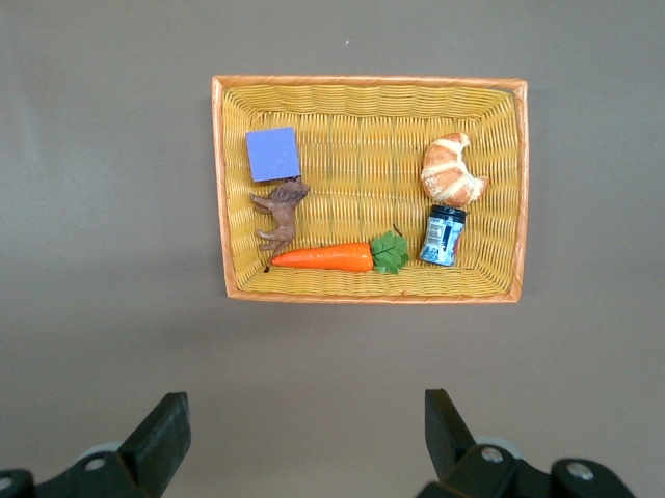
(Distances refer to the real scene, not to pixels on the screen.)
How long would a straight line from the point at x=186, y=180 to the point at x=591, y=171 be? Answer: 577 millimeters
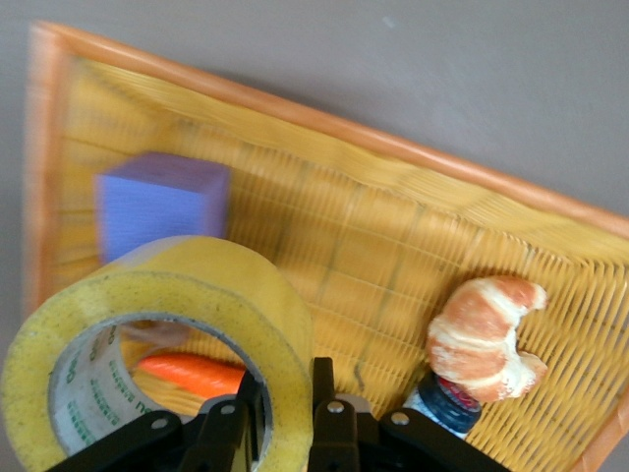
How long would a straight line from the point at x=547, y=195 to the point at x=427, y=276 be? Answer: 109 millimeters
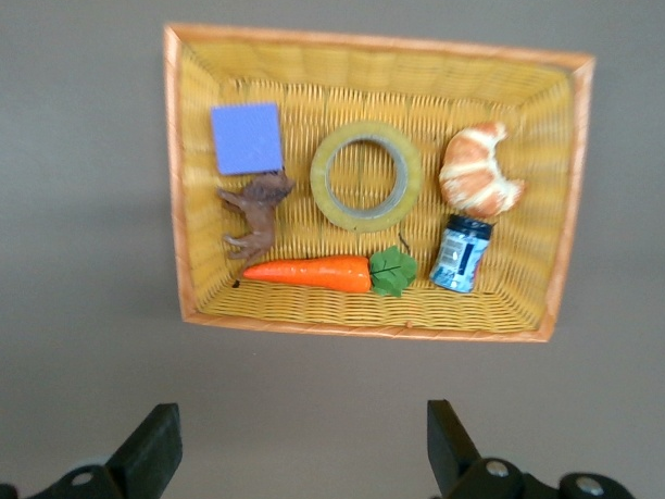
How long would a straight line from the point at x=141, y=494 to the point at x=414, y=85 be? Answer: 411 millimeters
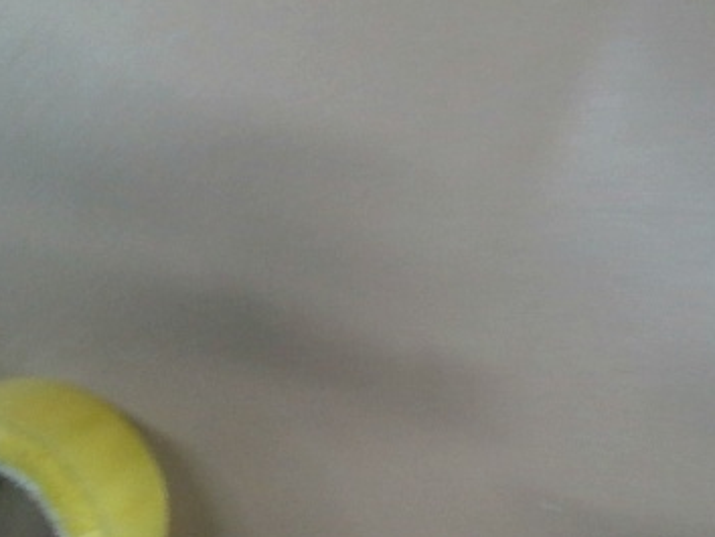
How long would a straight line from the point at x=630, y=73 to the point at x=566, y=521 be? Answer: 173 millimeters
